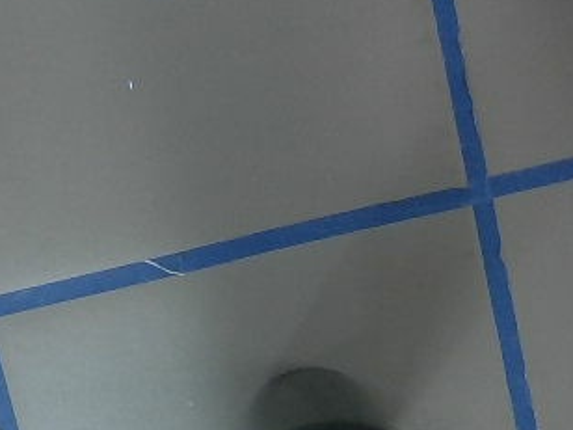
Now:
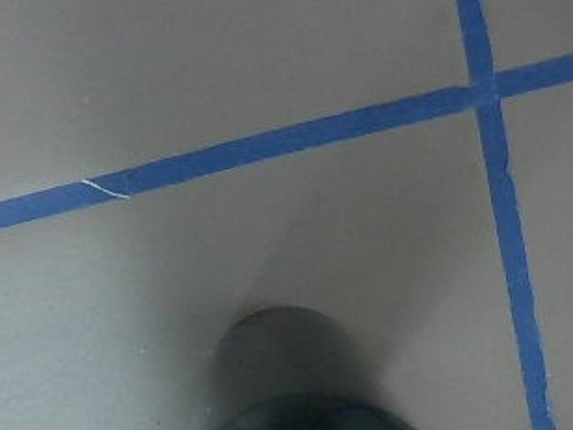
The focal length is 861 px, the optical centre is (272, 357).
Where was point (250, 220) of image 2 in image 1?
[283, 295]
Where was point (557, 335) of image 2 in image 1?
[545, 396]
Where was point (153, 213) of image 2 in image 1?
[203, 288]
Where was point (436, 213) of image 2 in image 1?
[440, 291]
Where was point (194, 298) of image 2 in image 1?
[235, 360]
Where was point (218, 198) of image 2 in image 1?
[257, 276]
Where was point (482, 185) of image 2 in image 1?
[479, 268]
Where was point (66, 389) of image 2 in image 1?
out of view
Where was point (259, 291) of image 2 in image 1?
[290, 354]
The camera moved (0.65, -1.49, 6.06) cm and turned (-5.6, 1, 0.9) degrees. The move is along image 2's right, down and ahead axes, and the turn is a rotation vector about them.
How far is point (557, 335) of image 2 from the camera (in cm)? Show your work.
Same point in image 1: (545, 396)
Lens distortion: small
Without the rotation = (545, 396) rotated by (5.6, -1, -0.9) degrees = (529, 308)
Parallax in x = 529 - 557 = -28 px
Pixels from centre = 529 - 272 = 257 px
Depth = (focal length · move right - pixels from centre · move ahead) / parallax = (861 · 0.65 - 257 · 6.06) / (-28) = (559.65 - 1557.42) / (-28) = -997.77 / (-28) = 35.6 cm
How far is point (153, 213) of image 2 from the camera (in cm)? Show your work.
Same point in image 1: (203, 288)
Lens distortion: small
Without the rotation = (203, 288) rotated by (5.6, -1, -0.9) degrees = (185, 203)
Parallax in x = 185 - 153 = 32 px
Pixels from centre = 185 - 272 = -87 px
Depth = (focal length · move right - pixels from centre · move ahead) / parallax = (861 · 0.65 - (-87) · 6.06) / 32 = (559.65 - (-527.22)) / 32 = 1086.87 / 32 = 34.0 cm
